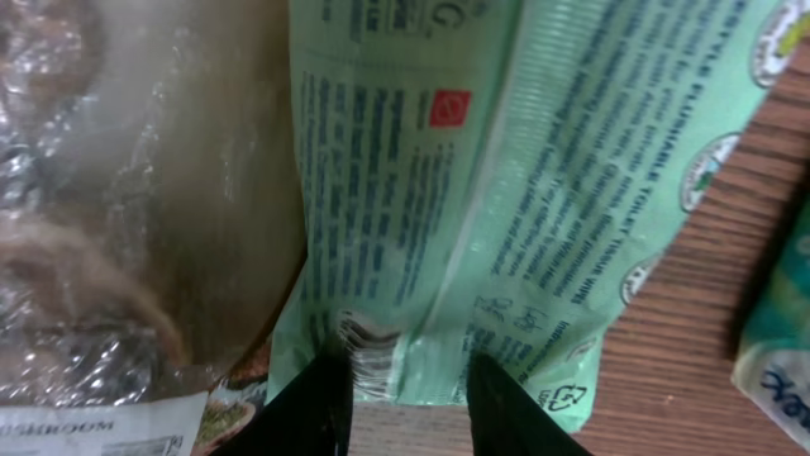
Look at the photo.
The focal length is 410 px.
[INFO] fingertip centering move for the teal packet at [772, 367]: Right: 8.6 centimetres, up: 0.2 centimetres
